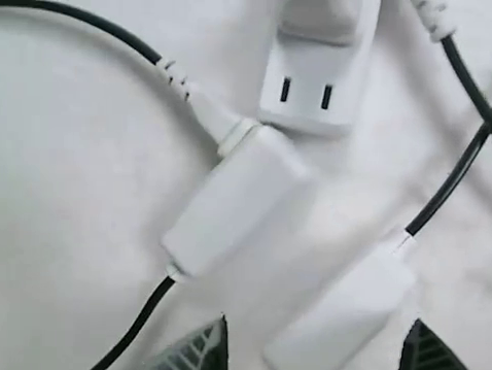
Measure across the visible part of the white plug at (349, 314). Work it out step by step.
Physical size ≈ 2.0 cm
Opposite edges: (326, 290), (371, 338)
Size in pixels = √((371 − 326)² + (338 − 290)²) = 66 px
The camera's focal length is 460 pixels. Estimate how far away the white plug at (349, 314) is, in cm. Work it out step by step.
Distance from the camera = focal length × physical size ÷ size in pixels = 460 × 2.0 ÷ 66 = 13.9 cm
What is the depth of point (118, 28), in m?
0.154
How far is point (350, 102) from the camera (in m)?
0.129
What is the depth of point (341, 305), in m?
0.139
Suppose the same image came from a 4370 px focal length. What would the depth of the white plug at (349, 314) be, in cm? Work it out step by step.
Distance from the camera = focal length × physical size ÷ size in pixels = 4370 × 2.0 ÷ 66 = 132.4 cm
